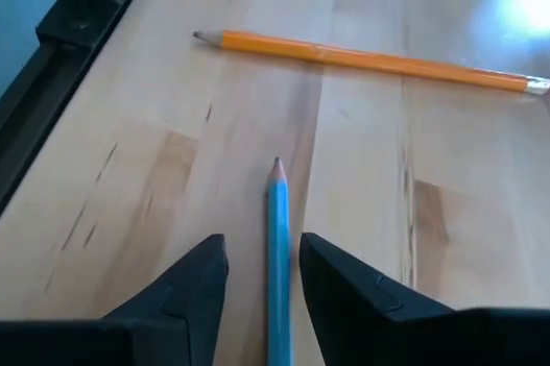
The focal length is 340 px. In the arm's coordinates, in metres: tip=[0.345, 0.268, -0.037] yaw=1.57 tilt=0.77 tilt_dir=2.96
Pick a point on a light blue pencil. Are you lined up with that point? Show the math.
Light blue pencil: at (280, 350)
Where the gripper would land if it went straight down: (262, 246)
Error right in the picture ≈ 0.003 m
Error up in the picture ≈ -0.030 m
Picture right, in the arm's axes = (cos(yaw), sin(yaw)) = (cos(1.57), sin(1.57)) = (0.001, 1.000)
Picture up, in the arm's axes = (-sin(yaw), cos(yaw)) = (-1.000, 0.001)
Move = error right * picture right + error up * picture up = 0.003 * (0.001, 1.000) + (-0.030) * (-1.000, 0.001) = (0.030, 0.003) m
Target = tip + move = (0.345, 0.268) + (0.030, 0.003) = (0.375, 0.271) m
Length of the move = sqrt(0.030^2 + 0.003^2) = 0.030 m
Lined up (within 0.02 m)? 0.030 >= 0.02, so no
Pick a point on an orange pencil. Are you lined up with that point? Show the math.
Orange pencil: at (238, 41)
Where the gripper would land if it went straight down: (262, 246)
Error right in the picture ≈ -0.006 m
Error up in the picture ≈ 0.090 m
Picture right, in the arm's axes = (cos(yaw), sin(yaw)) = (cos(1.57), sin(1.57)) = (0.001, 1.000)
Picture up, in the arm's axes = (-sin(yaw), cos(yaw)) = (-1.000, 0.001)
Move = error right * picture right + error up * picture up = -0.006 * (0.001, 1.000) + 0.090 * (-1.000, 0.001) = (-0.090, -0.006) m
Target = tip + move = (0.345, 0.268) + (-0.090, -0.006) = (0.255, 0.262) m
Length of the move = sqrt((-0.090)^2 + (-0.006)^2) = 0.090 m
Lined up (within 0.02 m)? 0.090 >= 0.02, so no
